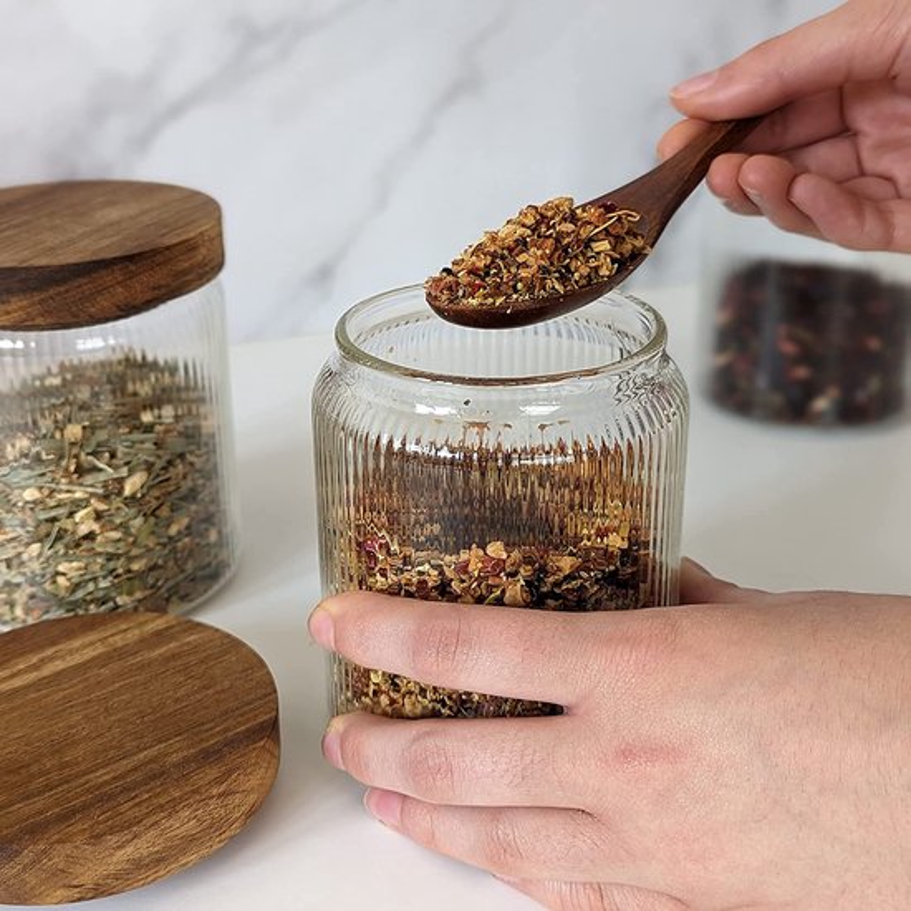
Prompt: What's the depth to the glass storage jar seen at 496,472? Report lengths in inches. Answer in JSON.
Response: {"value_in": 18.1}

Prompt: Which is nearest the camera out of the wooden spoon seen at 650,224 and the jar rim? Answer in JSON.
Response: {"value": "jar rim"}

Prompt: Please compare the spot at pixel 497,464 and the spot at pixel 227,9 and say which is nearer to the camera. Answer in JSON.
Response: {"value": "spot at pixel 497,464"}

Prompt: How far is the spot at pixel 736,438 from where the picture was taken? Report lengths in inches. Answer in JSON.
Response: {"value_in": 27.3}

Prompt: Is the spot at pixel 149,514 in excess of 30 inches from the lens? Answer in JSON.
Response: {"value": false}

